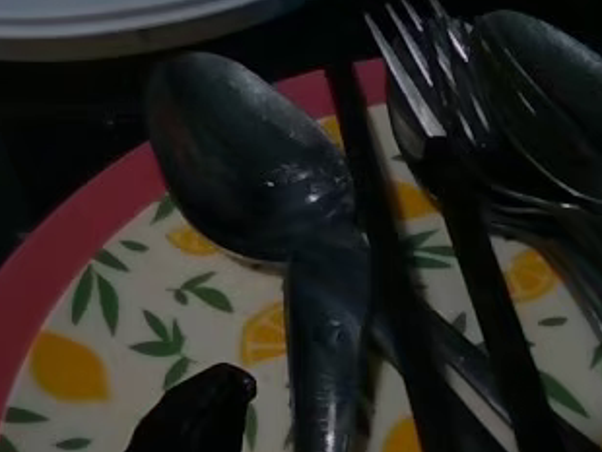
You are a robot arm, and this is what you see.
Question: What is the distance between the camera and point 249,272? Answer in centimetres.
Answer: 17.0 cm

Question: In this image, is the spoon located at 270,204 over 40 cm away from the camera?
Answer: No

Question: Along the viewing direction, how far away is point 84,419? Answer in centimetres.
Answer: 14.3 cm

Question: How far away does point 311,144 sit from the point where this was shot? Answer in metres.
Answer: 0.178 m

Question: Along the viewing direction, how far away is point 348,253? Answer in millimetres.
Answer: 158 mm

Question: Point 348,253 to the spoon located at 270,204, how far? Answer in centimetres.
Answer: 2.3 cm

